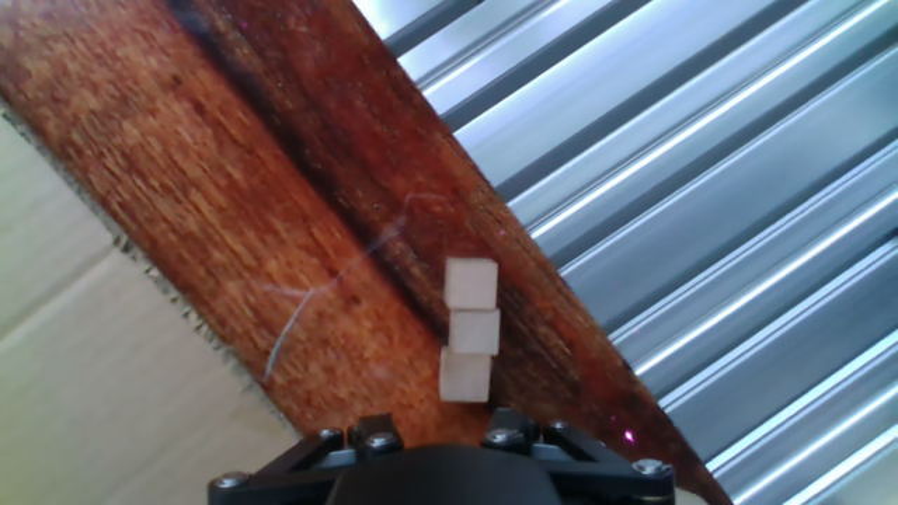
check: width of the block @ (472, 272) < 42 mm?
yes

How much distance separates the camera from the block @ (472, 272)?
about 26.3 cm

